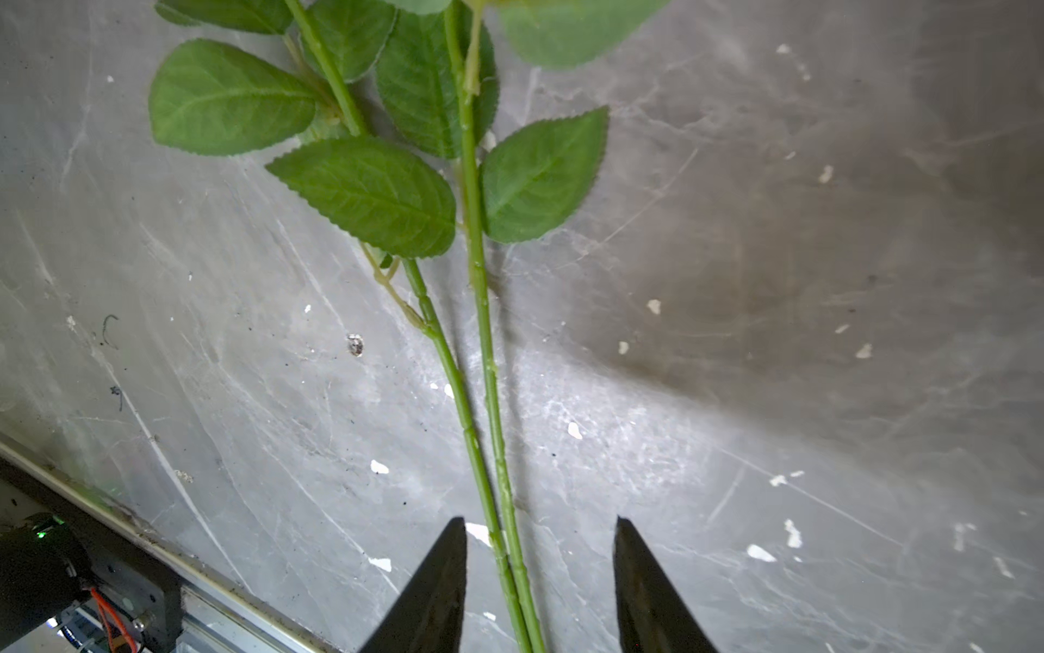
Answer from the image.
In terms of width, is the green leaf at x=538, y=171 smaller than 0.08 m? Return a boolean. true
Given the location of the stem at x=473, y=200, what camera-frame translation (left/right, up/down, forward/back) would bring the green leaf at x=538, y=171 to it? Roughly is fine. left by 0.02 m / down by 0.01 m / forward by 0.00 m
